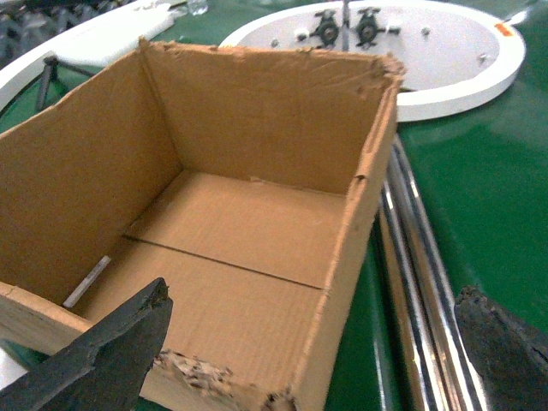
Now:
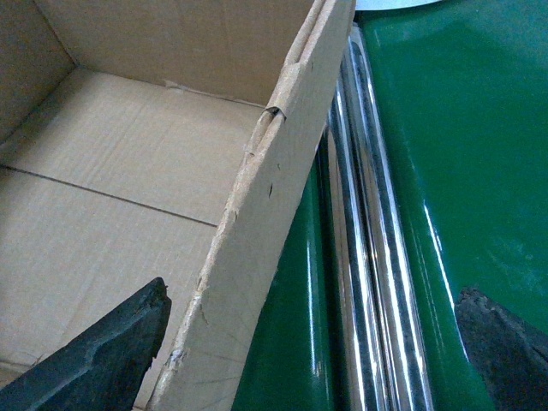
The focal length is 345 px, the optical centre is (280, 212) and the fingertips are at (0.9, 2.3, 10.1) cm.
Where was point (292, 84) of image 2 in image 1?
[369, 163]
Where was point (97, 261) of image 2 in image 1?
[202, 308]
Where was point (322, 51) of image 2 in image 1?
[381, 147]
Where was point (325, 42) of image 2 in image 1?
[383, 142]
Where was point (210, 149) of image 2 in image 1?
[287, 225]
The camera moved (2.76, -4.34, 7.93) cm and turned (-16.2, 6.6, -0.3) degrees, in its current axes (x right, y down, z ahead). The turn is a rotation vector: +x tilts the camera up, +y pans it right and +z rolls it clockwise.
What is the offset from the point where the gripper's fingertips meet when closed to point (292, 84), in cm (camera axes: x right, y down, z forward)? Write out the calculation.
In image 1: (369, 163)
Lens distortion: small
Corrected for the turn = (369, 163) rotated by (16.2, -6.6, 0.3) degrees = (334, 59)
Shift in x = 334 − 292 = 42 px
Pixels from centre = 334 − 280 = 54 px
Depth = (focal length × move right − pixels from centre × move ahead) / shift = (345 × 2.76 − 54 × 7.93) / 42 = (952.2 − 428.22) / 42 = 523.98 / 42 = 12.5 cm
Right of the camera = (x − centre x) × depth / focal length = (292 − 280) × 12.5 / 345 = 0.4 cm
Down from the camera = (y − centre y) × depth / focal length = (84 − 212) × 12.5 / 345 = -4.6 cm
Offset = (right, down, depth) − fingertips = (0.4, -4.6, 12.5) − (0.9, 2.3, 10.1) = (-0.5, -6.9, 2.4) cm
Would closing now pinch that exact spot? no
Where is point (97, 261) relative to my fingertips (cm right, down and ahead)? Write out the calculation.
In image 1: (202, 308)
Lens distortion: small
Corrected for the turn = (202, 308) rotated by (16.2, -6.6, 0.3) degrees = (162, 209)
Shift in x = 162 − 97 = 65 px
Pixels from centre = 162 − 280 = -118 px
Depth = (focal length × move right − pixels from centre × move ahead) / shift = (345 × 2.76 − (-118) × 7.93) / 65 = (952.2 − (-935.74)) / 65 = 1887.94 / 65 = 29.0 cm
Right of the camera ≈ -15.5 cm
Down from the camera ≈ 4.2 cm
Offset = (right, down, depth) − fingertips = (-15.5, 4.2, 29.0) − (0.9, 2.3, 10.1) = (-16.4, 1.9, 18.9) cm
Would closing now pinch that exact spot? no
